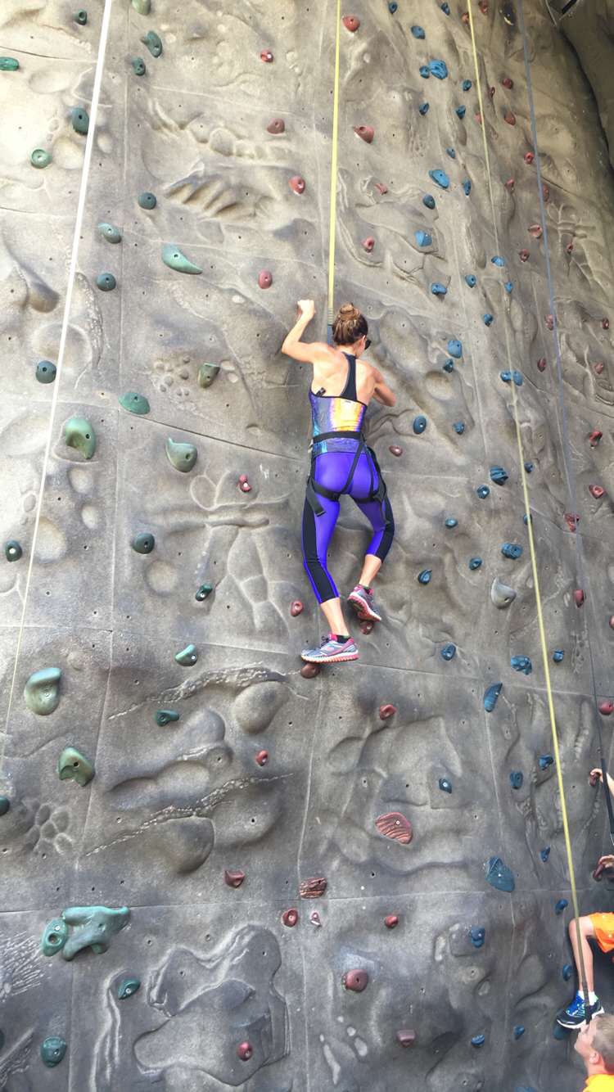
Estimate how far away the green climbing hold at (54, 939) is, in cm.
359.4
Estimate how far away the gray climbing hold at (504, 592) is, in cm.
510.5
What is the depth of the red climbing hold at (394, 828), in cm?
443.4
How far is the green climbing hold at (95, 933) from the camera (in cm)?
365.0
